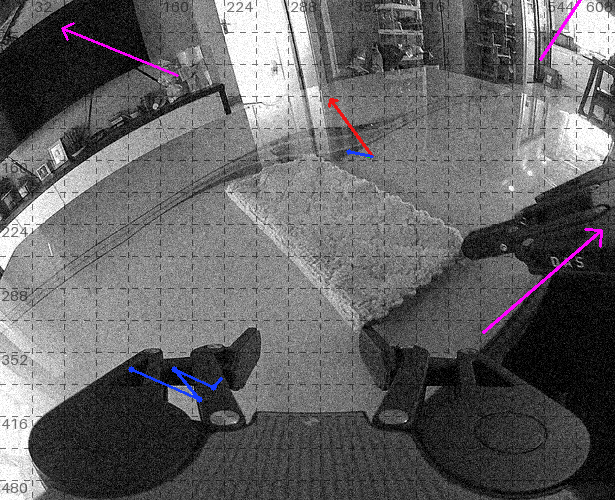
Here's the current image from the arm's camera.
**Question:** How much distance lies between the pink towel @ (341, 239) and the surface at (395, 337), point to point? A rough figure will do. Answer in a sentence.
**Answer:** The straight-line distance between the pink towel @ (341, 239) and the surface at (395, 337) is 83 mm.

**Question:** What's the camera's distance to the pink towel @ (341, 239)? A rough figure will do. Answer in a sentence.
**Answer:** Relative to the camera, the pink towel @ (341, 239) sits at a depth of 210 mm.

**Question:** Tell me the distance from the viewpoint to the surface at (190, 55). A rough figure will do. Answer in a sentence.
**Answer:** Measured from the camera, the surface at (190, 55) is 1289 mm away.

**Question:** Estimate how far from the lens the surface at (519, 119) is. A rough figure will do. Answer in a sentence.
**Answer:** Measured from the camera, the surface at (519, 119) is 391 mm away.

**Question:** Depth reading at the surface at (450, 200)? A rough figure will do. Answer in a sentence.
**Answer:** Measured from the camera, the surface at (450, 200) is 244 mm away.

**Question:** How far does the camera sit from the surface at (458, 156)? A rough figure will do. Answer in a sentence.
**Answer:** Measured from the camera, the surface at (458, 156) is 301 mm away.

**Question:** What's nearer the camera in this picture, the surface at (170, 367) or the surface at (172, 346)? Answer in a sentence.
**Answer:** Looking at the surface at (170, 367) and the surface at (172, 346), the camera sits closer to the surface at (170, 367).

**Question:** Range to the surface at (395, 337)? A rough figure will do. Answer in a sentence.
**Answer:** From the viewpoint of this photo, the surface at (395, 337) is 164 mm away.

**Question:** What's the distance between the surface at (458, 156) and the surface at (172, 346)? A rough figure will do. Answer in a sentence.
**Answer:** Measured point to point, the surface at (458, 156) and the surface at (172, 346) are 362 mm apart.

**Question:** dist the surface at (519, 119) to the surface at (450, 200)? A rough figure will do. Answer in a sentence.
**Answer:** The segment joining the surface at (519, 119) and the surface at (450, 200) has a length of 385 mm.

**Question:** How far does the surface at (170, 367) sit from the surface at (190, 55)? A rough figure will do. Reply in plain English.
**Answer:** Straight-line distance, the surface at (190, 55) to the surface at (170, 367): 1917 mm.

